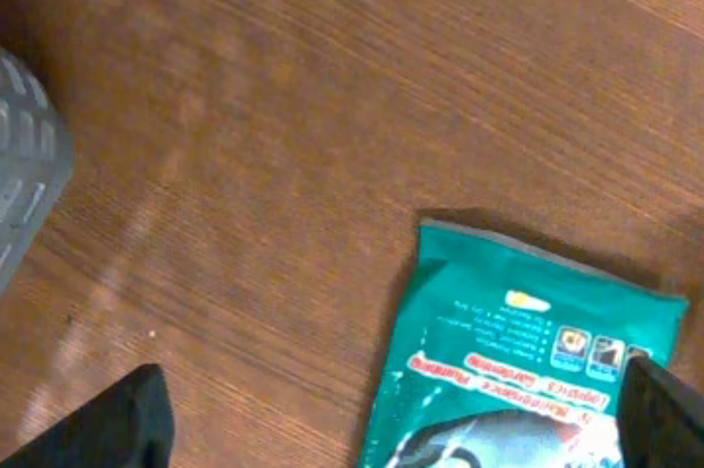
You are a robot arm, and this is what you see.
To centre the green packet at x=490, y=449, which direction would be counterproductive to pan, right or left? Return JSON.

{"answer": "left"}

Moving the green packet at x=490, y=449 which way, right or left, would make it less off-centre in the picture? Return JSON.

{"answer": "left"}

